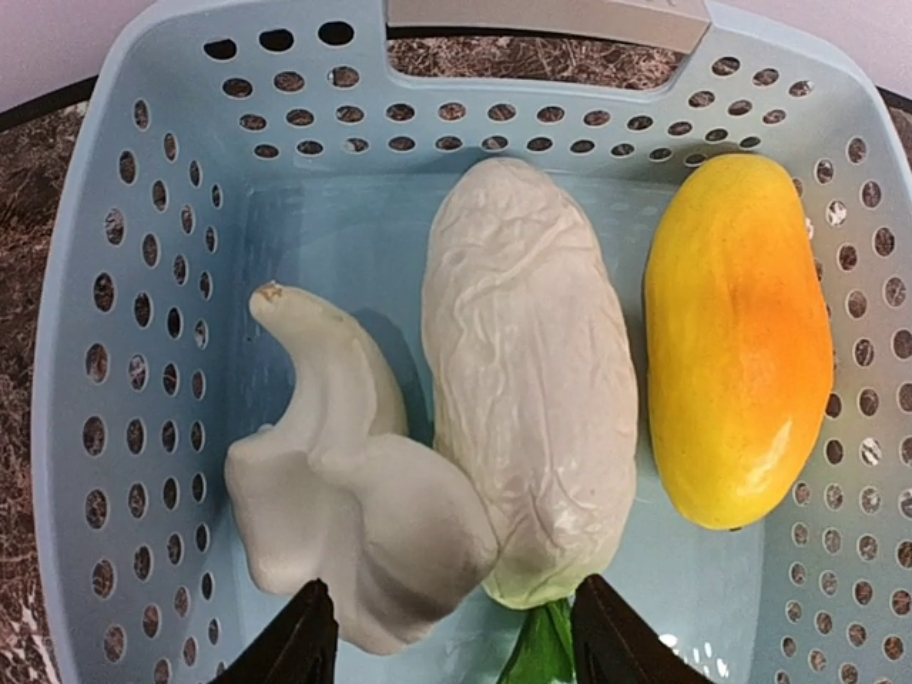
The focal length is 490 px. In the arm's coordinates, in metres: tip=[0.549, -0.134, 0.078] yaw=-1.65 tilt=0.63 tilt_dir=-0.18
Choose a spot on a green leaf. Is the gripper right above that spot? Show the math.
Green leaf: at (543, 651)
Spot straight below the gripper: (451, 589)
Offset right in the image: about 0.026 m
Offset up in the image: about -0.026 m
Image right, in the arm's axes = (cos(yaw), sin(yaw)) = (cos(-1.65), sin(-1.65)) = (-0.079, -0.997)
Image up, in the arm's axes = (-sin(yaw), cos(yaw)) = (0.997, -0.079)
Move = offset right * image right + offset up * image up = 0.026 * (-0.079, -0.997) + (-0.026) * (0.997, -0.079) = (-0.028, -0.024) m
Goal = tip + move = (0.549, -0.134) + (-0.028, -0.024) = (0.521, -0.158) m
Distance to move = sqrt((-0.028)^2 + (-0.024)^2) = 0.037 m
Lined up (within 0.02 m)? 0.037 >= 0.02, so no
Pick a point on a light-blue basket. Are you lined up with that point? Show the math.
Light-blue basket: at (157, 371)
Spot straight below the gripper: (451, 589)
Offset right in the image: about -0.072 m
Offset up in the image: about 0.050 m
Image right, in the arm's axes = (cos(yaw), sin(yaw)) = (cos(-1.65), sin(-1.65)) = (-0.079, -0.997)
Image up, in the arm's axes = (-sin(yaw), cos(yaw)) = (0.997, -0.079)
Move = offset right * image right + offset up * image up = -0.072 * (-0.079, -0.997) + 0.050 * (0.997, -0.079) = (0.056, 0.068) m
Goal = tip + move = (0.549, -0.134) + (0.056, 0.068) = (0.605, -0.066) m
Distance to move = sqrt(0.056^2 + 0.068^2) = 0.088 m
Lined up (within 0.02 m)? 0.088 >= 0.02, so no
